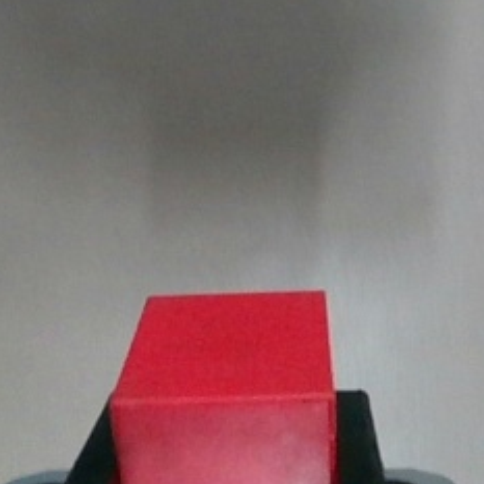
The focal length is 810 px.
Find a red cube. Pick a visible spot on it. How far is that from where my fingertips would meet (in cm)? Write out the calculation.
Where the fingertips would meet: at (238, 433), depth ≈ 16.4 cm
Red cube: at (231, 441), depth ≈ 12.7 cm
Forward = object depth - fingertip depth = 12.7 - 16.4 = -3.7 cm
Right of the fingertips ≈ 0.1 cm
Down from the fingertips ≈ -1.2 cm
Total distance = √(forward² + right² + down²) = √((-3.7)² + 0.1² + (-1.2)²) = 3.9 cm
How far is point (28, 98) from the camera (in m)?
0.24
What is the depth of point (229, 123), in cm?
24.2
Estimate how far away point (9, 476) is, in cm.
24.5
